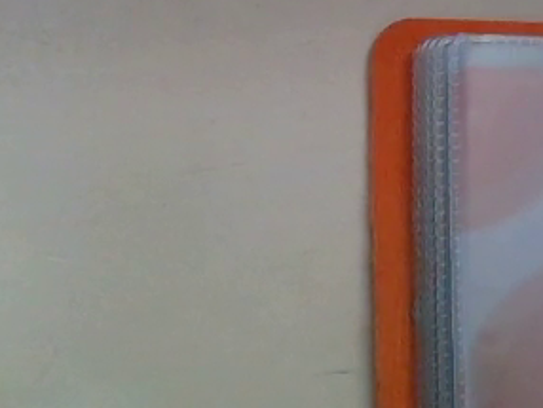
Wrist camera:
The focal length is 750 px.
Can you tell how far the spot at pixel (122, 359) is from the camera (inches)? Number only.
4.8
How far from the camera would you say the spot at pixel (175, 357) is (inches)? Number only.
4.9
How far does the spot at pixel (175, 357) sit from the spot at pixel (122, 359) (inches)? Number only.
0.3
How far away from the viewer does the spot at pixel (475, 37) sit (inches)? Number only.
4.8
Taking depth into account, what's the distance between the spot at pixel (422, 38) and the spot at pixel (272, 228) (inches)? Number only.
1.7
